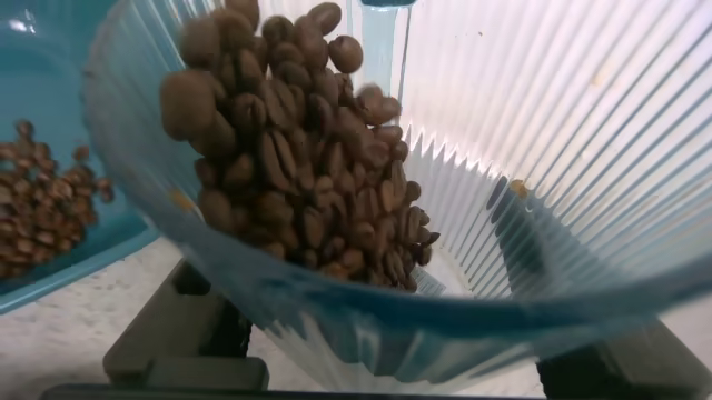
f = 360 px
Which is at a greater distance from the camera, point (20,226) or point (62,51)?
Point (62,51).
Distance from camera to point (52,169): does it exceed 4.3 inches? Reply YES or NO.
YES.
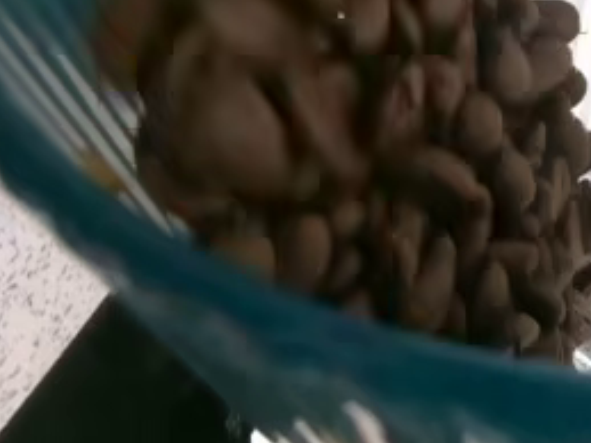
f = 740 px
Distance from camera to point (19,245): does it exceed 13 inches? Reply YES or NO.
NO.
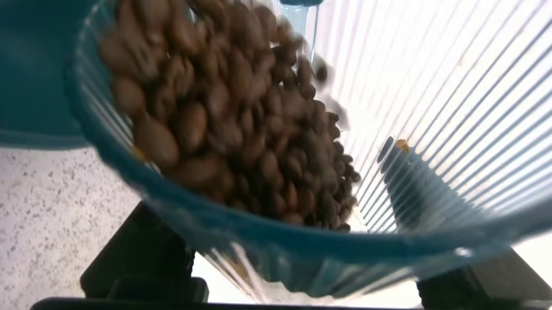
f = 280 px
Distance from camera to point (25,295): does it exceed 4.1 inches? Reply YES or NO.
YES.
